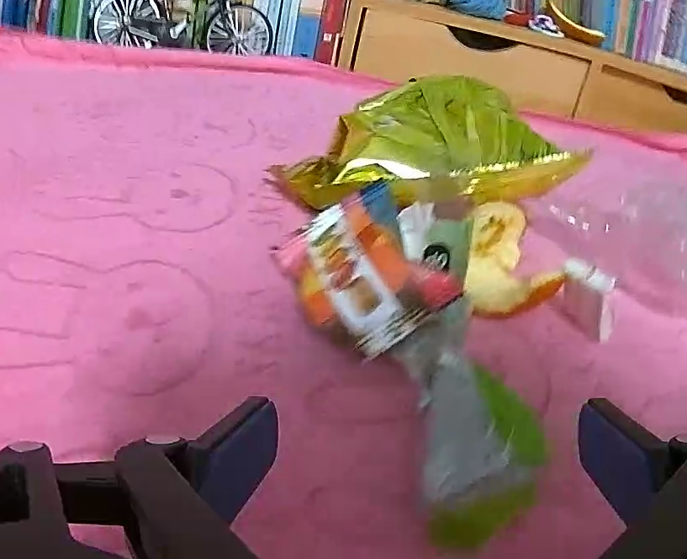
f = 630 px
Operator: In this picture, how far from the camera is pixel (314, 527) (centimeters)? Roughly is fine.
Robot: 18 centimeters
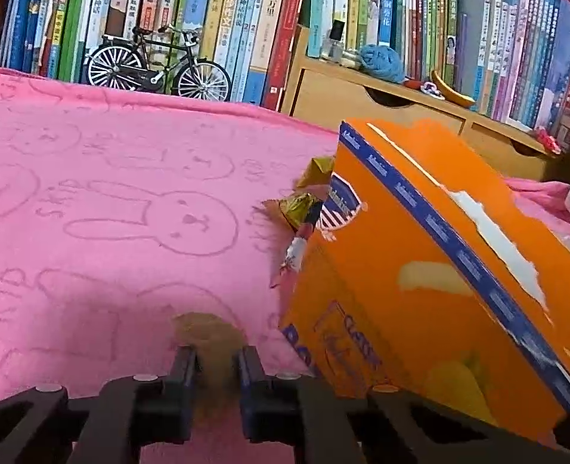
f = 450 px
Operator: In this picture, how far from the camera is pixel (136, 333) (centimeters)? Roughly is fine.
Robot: 19 centimeters
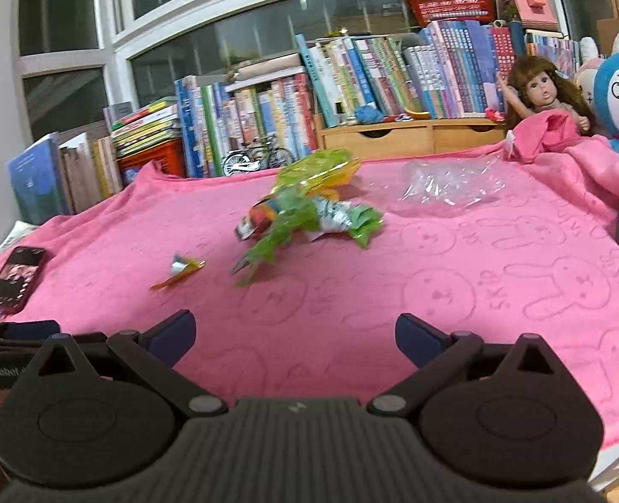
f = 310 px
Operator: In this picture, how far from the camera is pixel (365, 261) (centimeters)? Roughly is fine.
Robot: 30 centimeters
